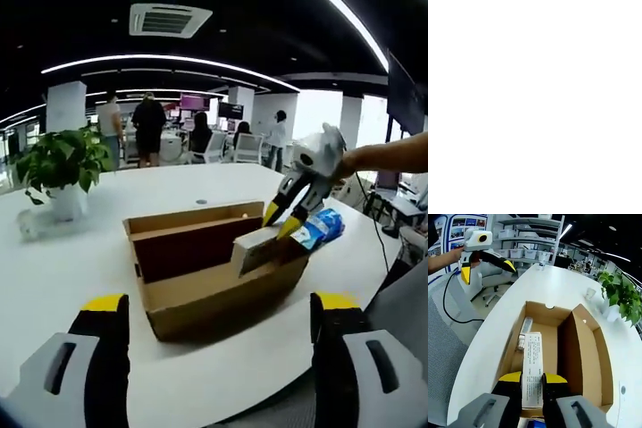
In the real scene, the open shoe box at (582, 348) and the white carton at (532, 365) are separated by 14 centimetres, point to point.
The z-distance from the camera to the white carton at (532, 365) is 12 centimetres.
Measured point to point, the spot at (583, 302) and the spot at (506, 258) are 206 centimetres apart.
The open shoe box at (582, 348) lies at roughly 20 centimetres from the camera.
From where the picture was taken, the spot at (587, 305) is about 54 centimetres away.
